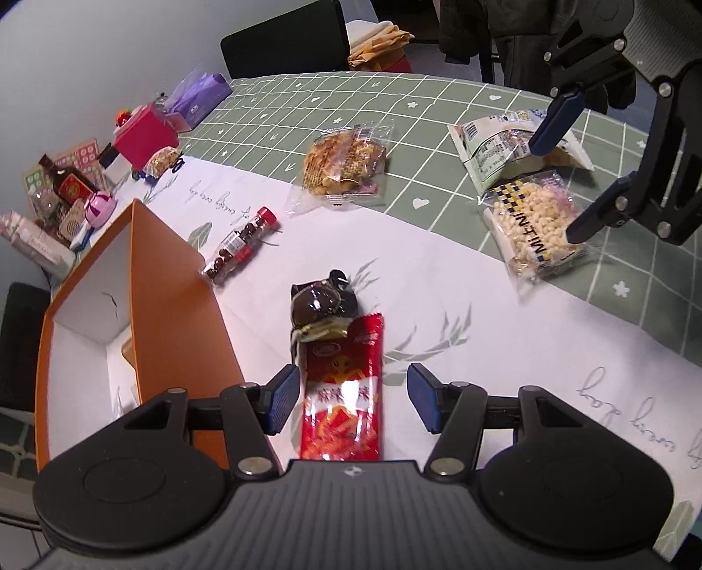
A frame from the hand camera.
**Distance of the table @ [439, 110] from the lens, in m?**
Close to 0.345 m.

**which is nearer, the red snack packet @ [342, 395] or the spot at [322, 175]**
Closer: the red snack packet @ [342, 395]

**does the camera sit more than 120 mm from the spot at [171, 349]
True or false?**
True

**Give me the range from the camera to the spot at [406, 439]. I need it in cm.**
Its depth is about 19.8 cm.

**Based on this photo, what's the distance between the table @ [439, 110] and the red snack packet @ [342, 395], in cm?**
Best guess: 33.9 cm.

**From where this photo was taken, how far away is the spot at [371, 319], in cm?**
24.4 cm.

